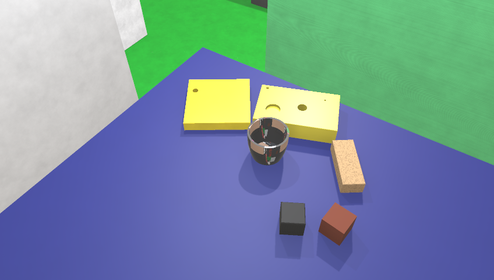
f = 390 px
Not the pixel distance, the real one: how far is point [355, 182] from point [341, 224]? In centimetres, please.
10.2

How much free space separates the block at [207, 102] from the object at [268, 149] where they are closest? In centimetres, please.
3.5

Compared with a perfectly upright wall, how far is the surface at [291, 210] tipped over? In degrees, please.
90

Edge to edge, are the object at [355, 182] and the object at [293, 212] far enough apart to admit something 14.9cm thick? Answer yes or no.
no

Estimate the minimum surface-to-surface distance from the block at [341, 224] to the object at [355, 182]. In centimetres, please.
5.1

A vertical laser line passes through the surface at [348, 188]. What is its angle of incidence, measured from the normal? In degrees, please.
90

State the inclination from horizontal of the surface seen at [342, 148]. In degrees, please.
0

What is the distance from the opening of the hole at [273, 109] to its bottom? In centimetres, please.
0.6

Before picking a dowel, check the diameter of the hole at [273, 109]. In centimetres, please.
3.1

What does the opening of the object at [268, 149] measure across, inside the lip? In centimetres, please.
7.1

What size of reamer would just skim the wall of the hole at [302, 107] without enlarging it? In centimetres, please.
2.0

